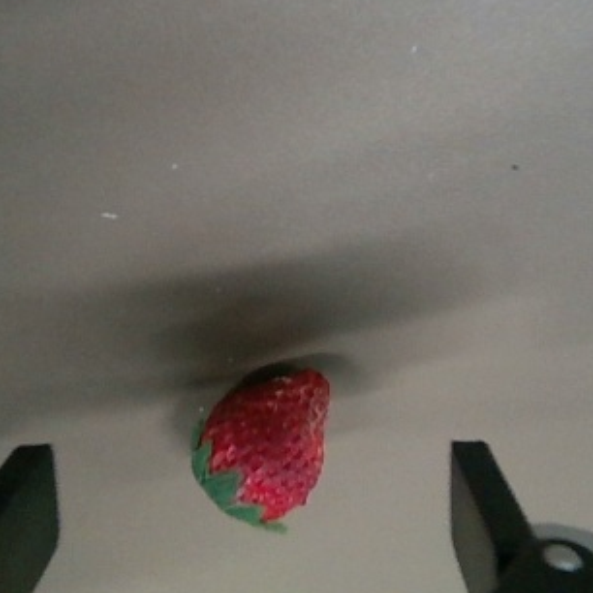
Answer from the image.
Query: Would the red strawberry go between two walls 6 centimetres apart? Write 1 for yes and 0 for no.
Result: 1
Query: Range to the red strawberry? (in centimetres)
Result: 17
